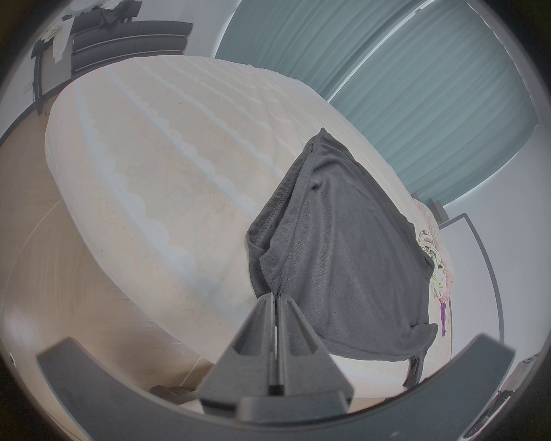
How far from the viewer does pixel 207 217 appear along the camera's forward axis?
0.389 ft

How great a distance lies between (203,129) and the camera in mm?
162

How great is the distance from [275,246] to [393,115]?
1744mm

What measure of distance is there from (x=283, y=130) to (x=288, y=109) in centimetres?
15.6

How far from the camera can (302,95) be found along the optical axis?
593mm

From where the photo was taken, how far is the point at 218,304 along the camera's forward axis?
0.310ft

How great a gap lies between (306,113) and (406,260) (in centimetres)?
51.4

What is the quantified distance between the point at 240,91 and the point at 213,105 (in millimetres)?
132

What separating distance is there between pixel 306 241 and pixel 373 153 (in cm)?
97.5

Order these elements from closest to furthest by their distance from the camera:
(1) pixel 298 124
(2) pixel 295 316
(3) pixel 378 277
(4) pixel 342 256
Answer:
(2) pixel 295 316, (4) pixel 342 256, (3) pixel 378 277, (1) pixel 298 124

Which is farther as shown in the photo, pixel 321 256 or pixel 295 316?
pixel 321 256

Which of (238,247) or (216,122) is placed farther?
(216,122)

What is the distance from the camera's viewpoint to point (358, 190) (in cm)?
30.0

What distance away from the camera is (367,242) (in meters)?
0.23

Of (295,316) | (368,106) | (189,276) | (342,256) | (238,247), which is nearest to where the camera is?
(295,316)

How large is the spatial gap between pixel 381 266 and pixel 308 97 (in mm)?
859

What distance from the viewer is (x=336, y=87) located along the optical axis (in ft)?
3.52

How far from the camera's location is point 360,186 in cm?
31.7

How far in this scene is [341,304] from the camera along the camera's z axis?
0.468ft

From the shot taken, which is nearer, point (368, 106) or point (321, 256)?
point (321, 256)

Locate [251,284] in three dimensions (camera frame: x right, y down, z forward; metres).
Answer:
(-0.018, 0.051, 0.113)

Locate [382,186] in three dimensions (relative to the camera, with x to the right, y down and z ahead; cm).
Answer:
(40.7, -12.7, 48.1)

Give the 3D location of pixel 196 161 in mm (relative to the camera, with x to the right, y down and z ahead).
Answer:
(-80, -60, 137)
